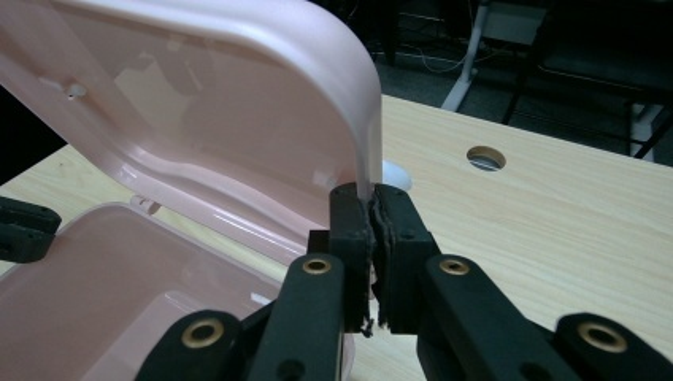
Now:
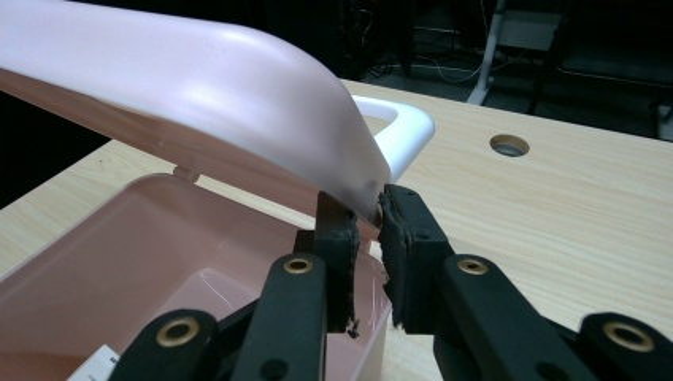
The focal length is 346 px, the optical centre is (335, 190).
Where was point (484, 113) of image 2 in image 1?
[463, 122]
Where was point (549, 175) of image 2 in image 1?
[524, 192]
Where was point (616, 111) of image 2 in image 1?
[593, 108]
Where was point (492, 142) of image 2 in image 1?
[470, 153]
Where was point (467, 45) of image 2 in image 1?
[452, 34]
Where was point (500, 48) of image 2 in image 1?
[484, 40]
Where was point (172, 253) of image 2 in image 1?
[133, 278]
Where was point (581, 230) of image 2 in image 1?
[551, 253]
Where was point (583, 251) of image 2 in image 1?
[551, 275]
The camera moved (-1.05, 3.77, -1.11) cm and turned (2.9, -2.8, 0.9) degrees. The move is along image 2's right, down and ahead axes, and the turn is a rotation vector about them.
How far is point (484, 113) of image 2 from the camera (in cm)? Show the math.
Match in image 1: (463, 122)
Lens distortion: small
Without the rotation = (463, 122) rotated by (-2.9, 2.8, -0.9) degrees = (480, 137)
Parallax in y = 137 - 113 = 24 px
Pixels from centre = 137 - 190 = -53 px
Depth = (focal length × move down - pixels from centre × move ahead) / parallax = (346 × 3.77 - (-53) × (-1.11)) / 24 = (1304.42 - 58.83) / 24 = 1245.59 / 24 = 51.9 cm
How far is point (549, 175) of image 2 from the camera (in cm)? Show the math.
Match in image 1: (524, 192)
Lens distortion: small
Without the rotation = (524, 192) rotated by (-2.9, 2.8, -0.9) degrees = (547, 207)
Parallax in y = 207 - 175 = 32 px
Pixels from centre = 207 - 190 = 17 px
Depth = (focal length × move down - pixels from centre × move ahead) / parallax = (346 × 3.77 - 17 × (-1.11)) / 32 = (1304.42 - (-18.87)) / 32 = 1323.29 / 32 = 41.4 cm
